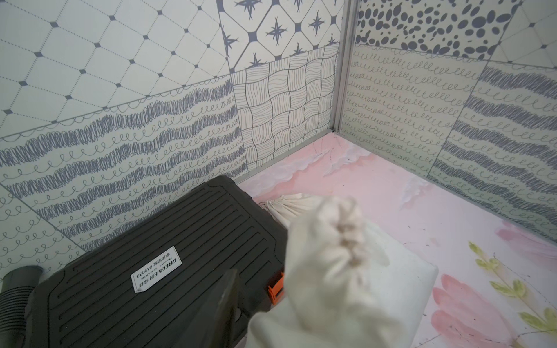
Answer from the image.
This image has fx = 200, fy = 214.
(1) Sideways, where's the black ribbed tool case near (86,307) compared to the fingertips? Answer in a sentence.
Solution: In the left-right direction, the black ribbed tool case is displaced from the claw by 0.271m to the left.
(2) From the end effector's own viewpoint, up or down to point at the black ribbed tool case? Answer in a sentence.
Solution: In the wrist camera image, pointing straight at the black ribbed tool case requires the gripper to move down.
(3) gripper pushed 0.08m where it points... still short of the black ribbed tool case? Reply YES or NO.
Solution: YES.
